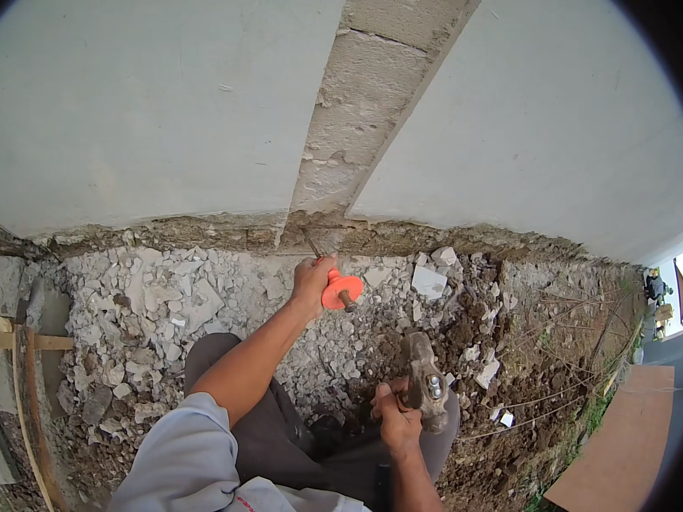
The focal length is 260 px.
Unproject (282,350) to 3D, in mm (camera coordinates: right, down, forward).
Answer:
(-94, 154, 400)

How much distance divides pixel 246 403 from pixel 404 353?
253 millimetres

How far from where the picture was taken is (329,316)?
2.402ft

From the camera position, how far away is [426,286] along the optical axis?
75.5cm

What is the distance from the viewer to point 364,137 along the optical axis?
322mm

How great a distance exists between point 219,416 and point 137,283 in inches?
15.34

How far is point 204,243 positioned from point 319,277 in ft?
0.944

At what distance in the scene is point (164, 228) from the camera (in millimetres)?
440

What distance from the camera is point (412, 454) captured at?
0.291 meters

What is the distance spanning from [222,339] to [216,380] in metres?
0.114

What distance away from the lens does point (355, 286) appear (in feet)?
1.534

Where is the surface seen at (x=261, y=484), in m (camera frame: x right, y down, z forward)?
(-0.082, 0.259, 0.203)

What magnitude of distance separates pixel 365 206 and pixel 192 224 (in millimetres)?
327

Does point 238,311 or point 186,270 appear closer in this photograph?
point 186,270

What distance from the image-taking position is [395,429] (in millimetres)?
282

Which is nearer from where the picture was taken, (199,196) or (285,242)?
(199,196)

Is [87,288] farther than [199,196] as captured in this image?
Yes

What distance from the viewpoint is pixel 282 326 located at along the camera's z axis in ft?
1.328

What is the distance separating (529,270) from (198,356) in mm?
1253

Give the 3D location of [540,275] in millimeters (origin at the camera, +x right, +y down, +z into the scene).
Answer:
(965, 73, 1000)

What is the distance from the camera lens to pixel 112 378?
0.373 meters
